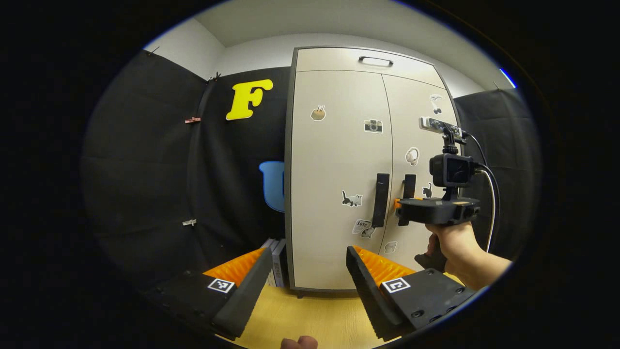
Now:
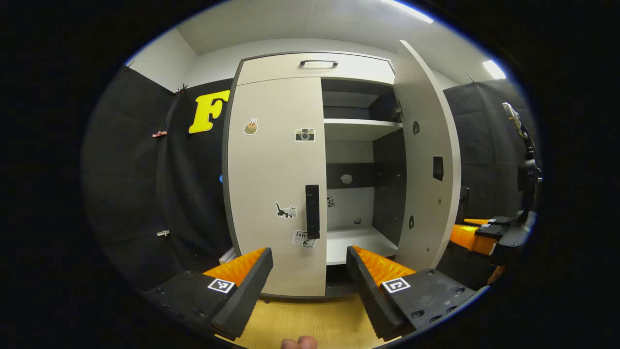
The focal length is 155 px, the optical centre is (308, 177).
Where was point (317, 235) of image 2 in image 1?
[380, 224]
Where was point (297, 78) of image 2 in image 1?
[358, 72]
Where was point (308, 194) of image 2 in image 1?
[379, 182]
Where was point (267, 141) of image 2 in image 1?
[335, 128]
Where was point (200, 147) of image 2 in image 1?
[238, 135]
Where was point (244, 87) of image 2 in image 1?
[305, 74]
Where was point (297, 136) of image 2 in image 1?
[366, 127]
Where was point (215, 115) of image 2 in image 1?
[255, 103]
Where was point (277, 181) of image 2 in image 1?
[345, 169]
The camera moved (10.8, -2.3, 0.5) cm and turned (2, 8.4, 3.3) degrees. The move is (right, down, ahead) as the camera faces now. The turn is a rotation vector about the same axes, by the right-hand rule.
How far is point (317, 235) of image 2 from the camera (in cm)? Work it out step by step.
In image 1: (380, 224)
Lens distortion: too large to triangulate
Depth by eye ≈ 33.5 cm
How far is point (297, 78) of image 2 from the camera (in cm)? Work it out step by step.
In image 1: (358, 72)
Lens distortion: too large to triangulate
Depth by eye ≈ 36.1 cm
